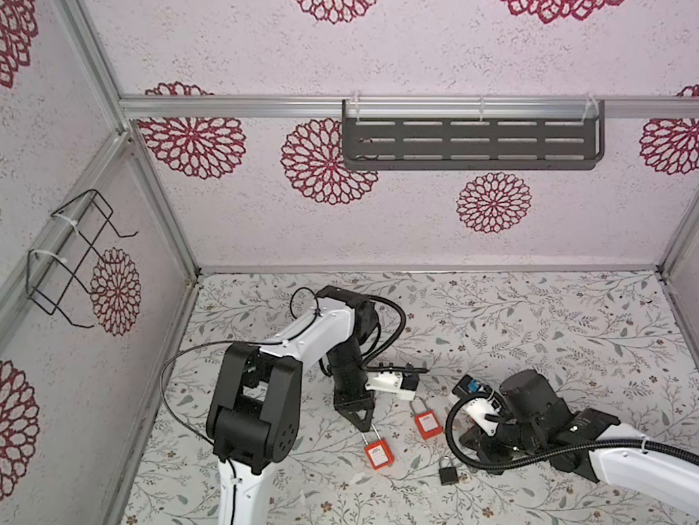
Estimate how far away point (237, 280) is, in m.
1.22
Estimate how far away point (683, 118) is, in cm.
98.9
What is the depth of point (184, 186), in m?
1.09
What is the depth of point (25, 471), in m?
0.74
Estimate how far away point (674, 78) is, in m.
0.93
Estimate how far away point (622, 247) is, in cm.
125.5
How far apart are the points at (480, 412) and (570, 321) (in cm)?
47.4
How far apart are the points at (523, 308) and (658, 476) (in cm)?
66.3
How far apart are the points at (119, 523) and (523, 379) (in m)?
0.72
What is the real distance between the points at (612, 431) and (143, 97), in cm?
96.9
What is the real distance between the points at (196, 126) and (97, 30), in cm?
20.6
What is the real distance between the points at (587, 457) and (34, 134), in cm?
89.8
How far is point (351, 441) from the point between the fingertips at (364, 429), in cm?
5.1
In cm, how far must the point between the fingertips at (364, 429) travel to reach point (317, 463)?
10.9
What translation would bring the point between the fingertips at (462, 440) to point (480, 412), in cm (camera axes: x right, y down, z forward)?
1.9, -6.5, -9.3
